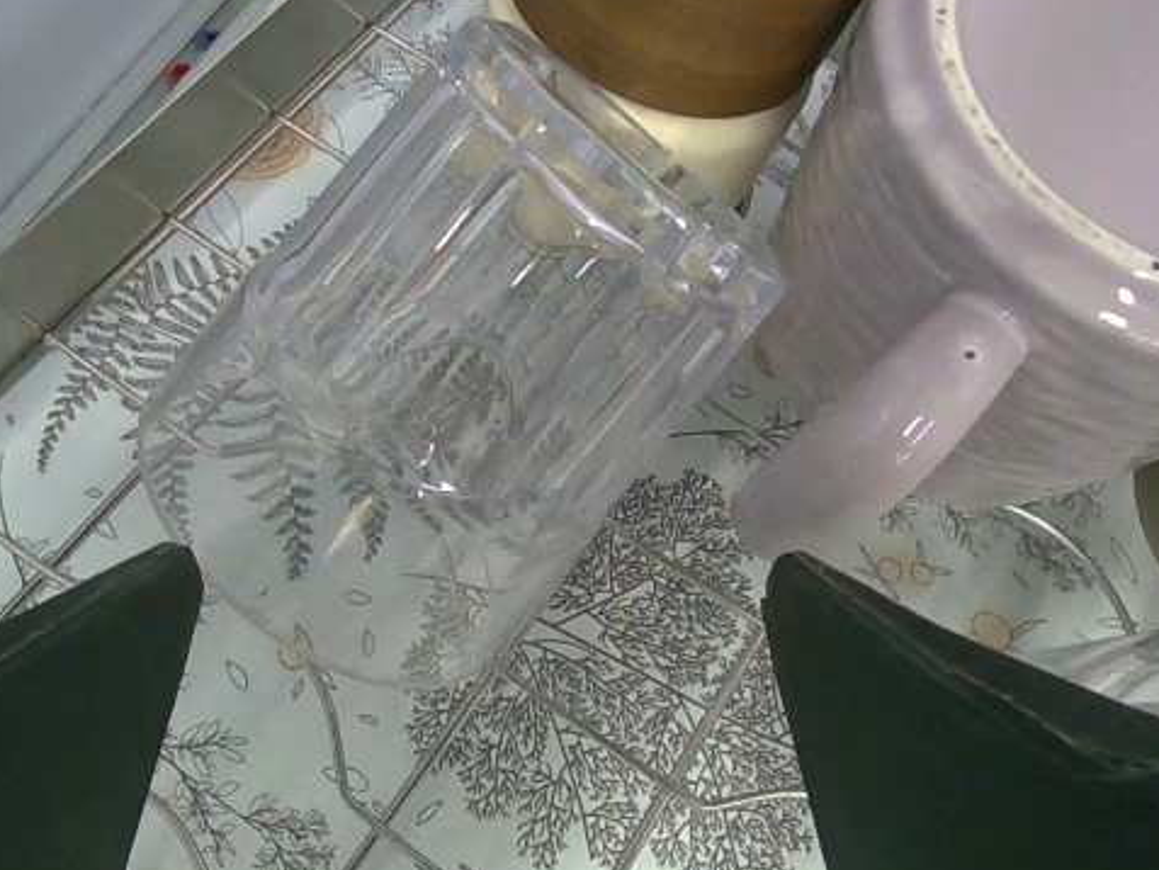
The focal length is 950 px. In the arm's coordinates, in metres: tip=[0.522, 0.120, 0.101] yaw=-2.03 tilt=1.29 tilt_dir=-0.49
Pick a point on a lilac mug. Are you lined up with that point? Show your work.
Lilac mug: pixel (1019, 232)
Spot straight below the gripper: (434, 674)
Gap right in the picture ~ 0.072 m
Gap up in the picture ~ 0.038 m
Picture right, in the arm's axes = (cos(yaw), sin(yaw)) = (cos(-2.03), sin(-2.03)) = (-0.443, -0.896)
Picture up, in the arm's axes = (-sin(yaw), cos(yaw)) = (0.896, -0.443)
Move = gap right * picture right + gap up * picture up = 0.072 * (-0.443, -0.896) + 0.038 * (0.896, -0.443) = (0.002, -0.081) m
Target = tip + move = (0.522, 0.120) + (0.002, -0.081) = (0.524, 0.039) m
Distance to move = sqrt(0.002**2 + (-0.081)**2) = 0.081 m
Lined up (within 0.02 m)? 0.081 >= 0.02, so no
